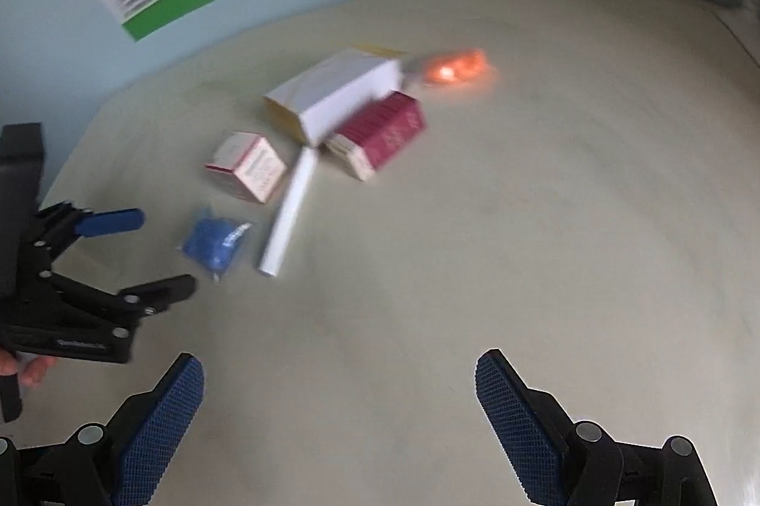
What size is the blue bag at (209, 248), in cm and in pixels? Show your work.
Real span ≈ 4.2 cm
Edge pixels: (200, 266), (226, 218)
Span in the image = sqrt((226 - 200)^2 + (266 - 218)^2) = 55 px
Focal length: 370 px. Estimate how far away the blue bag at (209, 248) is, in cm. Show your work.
Depth = focal length * real span / span in the image = 370 * 4.2 / 55 = 28.3 cm
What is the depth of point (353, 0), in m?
0.435
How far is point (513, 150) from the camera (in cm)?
23.3
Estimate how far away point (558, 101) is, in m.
0.237
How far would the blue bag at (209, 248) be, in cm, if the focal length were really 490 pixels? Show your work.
Depth = focal length * real span / span in the image = 490 * 4.2 / 55 = 37.4 cm
